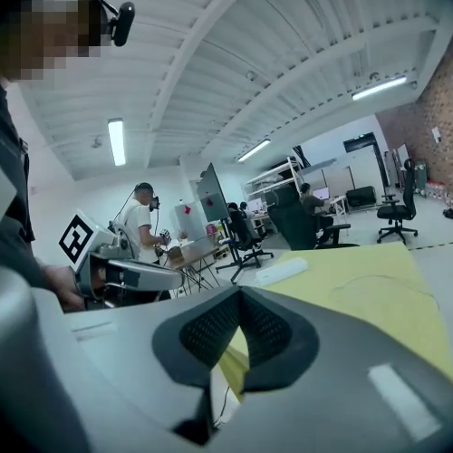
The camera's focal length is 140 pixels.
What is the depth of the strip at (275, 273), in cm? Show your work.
True size ≈ 24.0 cm
Edge pixels: (253, 282), (306, 261)
Size in pixels = √((306 − 253)² + (282 − 261)²) = 57 px
Depth = focal length × true size ÷ size in pixels = 140 × 24.0 ÷ 57 = 58.9 cm
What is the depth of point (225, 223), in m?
2.241
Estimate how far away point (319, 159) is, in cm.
600.2
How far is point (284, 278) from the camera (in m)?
0.515
